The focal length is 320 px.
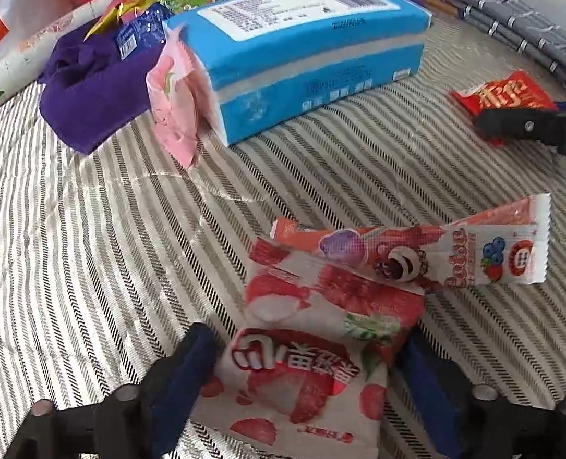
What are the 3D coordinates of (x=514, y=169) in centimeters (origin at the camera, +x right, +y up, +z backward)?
(14.4, 4.0, -16.0)

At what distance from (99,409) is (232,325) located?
0.067 metres

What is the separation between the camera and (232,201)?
0.504 feet

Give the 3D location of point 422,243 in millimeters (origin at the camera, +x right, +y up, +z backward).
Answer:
(49, -4, -105)

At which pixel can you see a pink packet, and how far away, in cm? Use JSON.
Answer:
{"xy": [175, 102], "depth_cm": 13.9}

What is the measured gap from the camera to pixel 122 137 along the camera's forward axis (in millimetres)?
191

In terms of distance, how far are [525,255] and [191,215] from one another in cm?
14.8

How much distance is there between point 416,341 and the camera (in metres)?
0.096

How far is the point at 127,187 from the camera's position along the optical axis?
0.167m

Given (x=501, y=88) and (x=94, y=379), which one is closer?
(x=94, y=379)

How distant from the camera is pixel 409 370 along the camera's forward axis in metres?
0.096

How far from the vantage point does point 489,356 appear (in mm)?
107

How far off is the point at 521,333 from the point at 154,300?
16.6 cm

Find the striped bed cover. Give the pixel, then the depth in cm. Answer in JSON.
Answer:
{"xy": [49, 274], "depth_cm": 14.0}

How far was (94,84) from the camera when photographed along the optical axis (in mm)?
171

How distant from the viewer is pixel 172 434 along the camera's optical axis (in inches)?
2.79

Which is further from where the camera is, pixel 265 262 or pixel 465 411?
pixel 265 262

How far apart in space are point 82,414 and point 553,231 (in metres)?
0.230

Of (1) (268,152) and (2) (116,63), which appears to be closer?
(1) (268,152)
